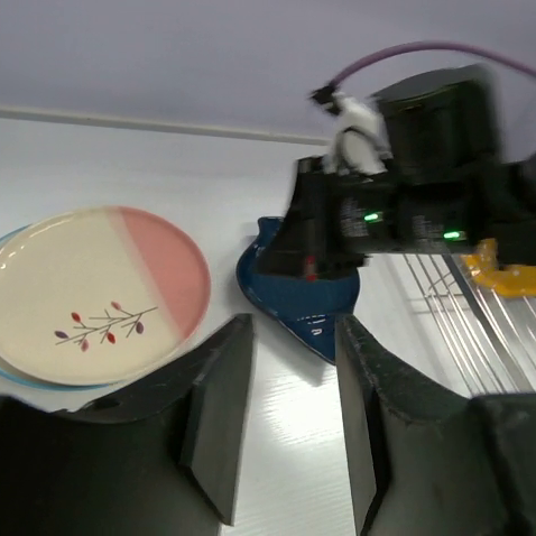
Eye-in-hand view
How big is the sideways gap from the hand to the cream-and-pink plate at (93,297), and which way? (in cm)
20.9cm left
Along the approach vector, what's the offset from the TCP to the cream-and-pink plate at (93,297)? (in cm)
17.5cm
